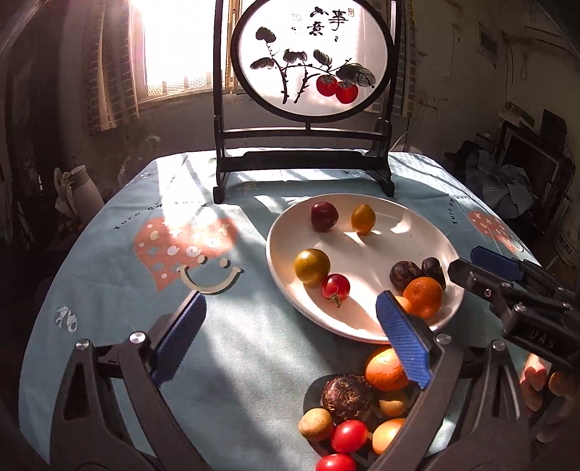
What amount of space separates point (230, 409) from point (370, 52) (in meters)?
0.538

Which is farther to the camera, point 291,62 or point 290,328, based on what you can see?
point 291,62

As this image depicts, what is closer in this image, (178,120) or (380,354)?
(380,354)

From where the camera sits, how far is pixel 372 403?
136 mm

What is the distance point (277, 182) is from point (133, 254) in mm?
296

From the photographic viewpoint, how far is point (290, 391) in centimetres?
15.3

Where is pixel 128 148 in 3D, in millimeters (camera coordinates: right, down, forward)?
(-832, -421, 867)

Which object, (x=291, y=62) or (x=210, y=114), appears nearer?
(x=291, y=62)

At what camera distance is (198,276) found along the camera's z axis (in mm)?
244

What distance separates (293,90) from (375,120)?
77.8cm

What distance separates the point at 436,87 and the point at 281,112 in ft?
3.723

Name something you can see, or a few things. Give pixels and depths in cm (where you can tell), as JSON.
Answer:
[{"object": "round painted screen", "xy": [312, 58], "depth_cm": 31.6}, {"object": "curtained window", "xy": [174, 51]}, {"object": "blue patterned tablecloth", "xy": [145, 225], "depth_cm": 29.6}]

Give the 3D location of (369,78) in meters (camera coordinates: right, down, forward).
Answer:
(0.149, -0.283, 0.326)

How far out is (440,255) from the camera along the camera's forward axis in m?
0.267

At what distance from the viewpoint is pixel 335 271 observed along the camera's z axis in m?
0.259

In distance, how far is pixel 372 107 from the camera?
754 millimetres

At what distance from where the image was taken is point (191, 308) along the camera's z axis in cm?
9.4

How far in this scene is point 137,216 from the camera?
1.038 feet
